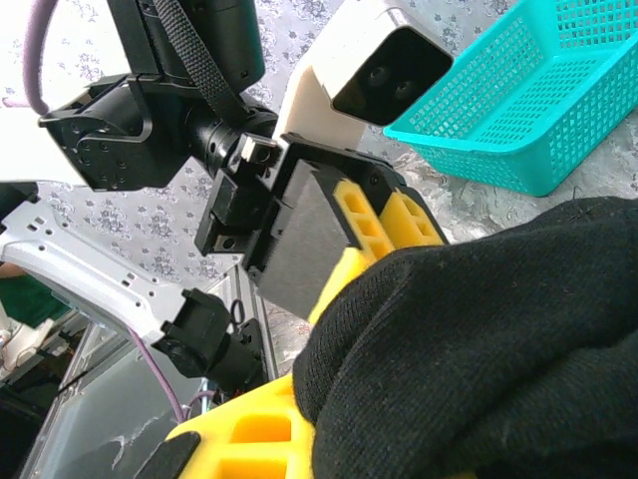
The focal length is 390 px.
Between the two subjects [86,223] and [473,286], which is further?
[86,223]

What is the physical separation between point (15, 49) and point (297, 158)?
0.652 meters

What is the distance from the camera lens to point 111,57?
0.601 metres

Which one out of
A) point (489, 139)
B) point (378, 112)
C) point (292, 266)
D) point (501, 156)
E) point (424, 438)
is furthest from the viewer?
point (489, 139)

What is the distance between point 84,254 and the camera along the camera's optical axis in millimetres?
410

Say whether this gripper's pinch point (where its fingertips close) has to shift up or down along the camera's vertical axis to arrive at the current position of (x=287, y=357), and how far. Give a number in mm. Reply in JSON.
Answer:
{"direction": "down", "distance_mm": 122}

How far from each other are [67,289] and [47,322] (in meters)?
1.012

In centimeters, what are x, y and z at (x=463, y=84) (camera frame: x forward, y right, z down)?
(59.9, 22.1, -24.1)

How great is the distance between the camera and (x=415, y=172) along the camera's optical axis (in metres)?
0.649

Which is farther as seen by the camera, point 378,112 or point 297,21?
point 297,21

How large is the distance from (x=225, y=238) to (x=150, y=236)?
0.628 metres

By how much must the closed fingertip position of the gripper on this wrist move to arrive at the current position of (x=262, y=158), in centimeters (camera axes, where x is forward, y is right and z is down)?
(7.1, -2.5, -7.0)

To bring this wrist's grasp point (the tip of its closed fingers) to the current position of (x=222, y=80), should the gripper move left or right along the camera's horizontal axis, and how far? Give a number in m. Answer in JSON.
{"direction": "left", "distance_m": 0.050}

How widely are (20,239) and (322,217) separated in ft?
1.253

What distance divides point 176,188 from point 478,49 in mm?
555

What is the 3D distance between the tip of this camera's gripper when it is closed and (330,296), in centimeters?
4.6

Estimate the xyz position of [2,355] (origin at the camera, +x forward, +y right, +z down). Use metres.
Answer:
(1.151, -0.949, 0.345)

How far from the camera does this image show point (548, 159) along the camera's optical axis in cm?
40.4

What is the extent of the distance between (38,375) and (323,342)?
4.977 feet

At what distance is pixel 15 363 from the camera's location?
1147 millimetres

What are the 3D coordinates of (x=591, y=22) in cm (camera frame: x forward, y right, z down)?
(55.6, 39.1, -31.3)

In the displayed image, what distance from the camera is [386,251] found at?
5.60 inches

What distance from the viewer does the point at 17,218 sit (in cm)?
38.4

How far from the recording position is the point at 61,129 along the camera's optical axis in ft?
0.781

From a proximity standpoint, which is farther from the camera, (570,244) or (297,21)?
(297,21)

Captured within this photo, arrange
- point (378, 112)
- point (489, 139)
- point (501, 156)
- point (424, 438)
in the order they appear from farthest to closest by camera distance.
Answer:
point (489, 139) → point (501, 156) → point (378, 112) → point (424, 438)

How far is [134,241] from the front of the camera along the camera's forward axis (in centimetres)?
73.6
